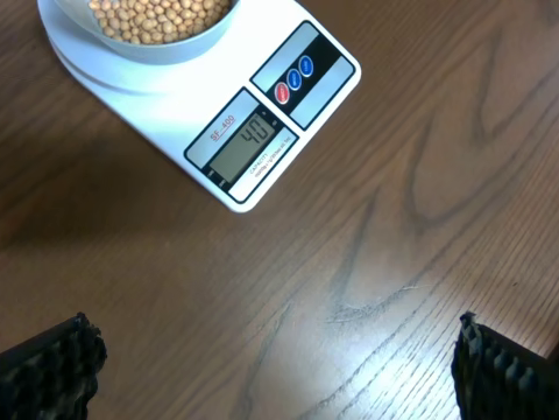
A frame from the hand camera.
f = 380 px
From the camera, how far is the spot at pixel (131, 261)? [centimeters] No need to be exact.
27 cm
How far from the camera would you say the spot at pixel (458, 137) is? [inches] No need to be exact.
12 in
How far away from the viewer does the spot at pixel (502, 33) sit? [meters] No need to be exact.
0.33 m
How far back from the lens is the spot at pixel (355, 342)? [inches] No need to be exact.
11 in
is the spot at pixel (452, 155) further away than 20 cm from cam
yes
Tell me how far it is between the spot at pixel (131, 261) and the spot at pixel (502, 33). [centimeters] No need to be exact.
37 cm
